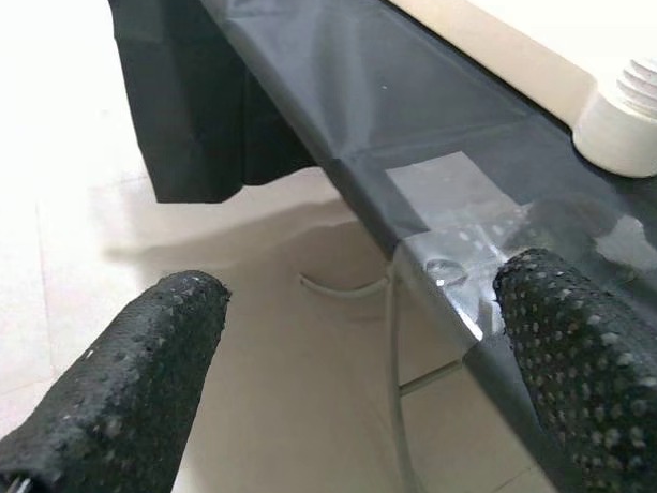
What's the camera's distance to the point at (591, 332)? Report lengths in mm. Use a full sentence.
The z-distance from the camera to the point at (591, 332) is 68 mm.
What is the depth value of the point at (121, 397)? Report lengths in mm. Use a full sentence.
Seen from the camera, the point at (121, 397) lies at a depth of 59 mm.
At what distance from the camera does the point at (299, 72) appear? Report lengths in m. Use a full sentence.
The distance from the camera to the point at (299, 72) is 0.36 m.
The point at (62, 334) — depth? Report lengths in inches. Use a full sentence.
Seen from the camera, the point at (62, 334) lies at a depth of 33 in.
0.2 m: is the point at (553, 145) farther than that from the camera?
Yep.
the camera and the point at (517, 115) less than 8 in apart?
Nope.
